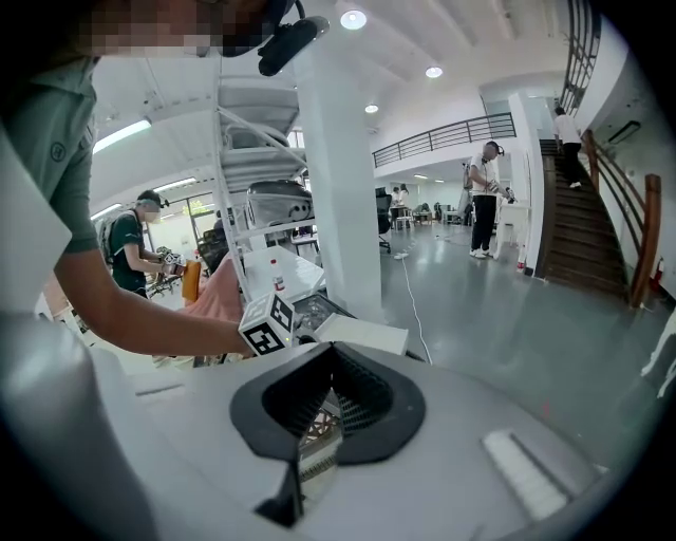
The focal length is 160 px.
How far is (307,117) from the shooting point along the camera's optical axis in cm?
60.3

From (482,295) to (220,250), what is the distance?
313.6 centimetres

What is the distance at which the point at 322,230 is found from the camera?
2.631 feet

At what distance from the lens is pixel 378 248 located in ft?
2.738

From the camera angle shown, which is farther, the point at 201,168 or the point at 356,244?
the point at 201,168

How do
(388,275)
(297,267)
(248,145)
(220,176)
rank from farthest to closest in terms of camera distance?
(388,275) → (297,267) → (248,145) → (220,176)

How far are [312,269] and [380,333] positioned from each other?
1008 mm

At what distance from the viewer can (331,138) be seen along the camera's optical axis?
57.0cm

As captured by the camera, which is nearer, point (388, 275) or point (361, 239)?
point (361, 239)

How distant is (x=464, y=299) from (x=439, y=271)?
0.623 metres

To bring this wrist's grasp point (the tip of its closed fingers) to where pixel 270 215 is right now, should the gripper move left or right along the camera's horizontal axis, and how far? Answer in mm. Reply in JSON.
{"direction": "left", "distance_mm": 348}

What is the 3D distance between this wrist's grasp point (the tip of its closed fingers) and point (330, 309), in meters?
0.628

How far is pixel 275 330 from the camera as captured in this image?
0.698 feet

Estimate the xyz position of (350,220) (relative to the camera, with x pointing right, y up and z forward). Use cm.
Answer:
(6.5, 20.8, 70.7)

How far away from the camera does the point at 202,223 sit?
4310 mm

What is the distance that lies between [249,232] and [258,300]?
25.19 inches

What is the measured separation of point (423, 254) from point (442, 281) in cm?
94.5

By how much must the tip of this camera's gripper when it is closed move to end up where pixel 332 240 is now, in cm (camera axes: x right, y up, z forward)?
(-1.1, 17.5, 64.4)

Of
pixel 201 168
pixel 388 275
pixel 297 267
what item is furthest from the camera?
pixel 201 168

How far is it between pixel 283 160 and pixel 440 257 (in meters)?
2.285

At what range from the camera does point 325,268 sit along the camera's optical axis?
905 mm

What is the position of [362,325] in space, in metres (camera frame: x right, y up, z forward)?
(0.082, -0.182, 0.464)

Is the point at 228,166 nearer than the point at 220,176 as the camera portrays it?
No

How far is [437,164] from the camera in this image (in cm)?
435.8

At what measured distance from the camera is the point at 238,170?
0.904m

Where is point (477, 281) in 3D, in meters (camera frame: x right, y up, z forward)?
(1.451, -0.159, 1.313)

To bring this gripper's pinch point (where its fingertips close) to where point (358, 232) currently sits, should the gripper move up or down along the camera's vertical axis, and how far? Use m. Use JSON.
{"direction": "up", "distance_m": 0.210}
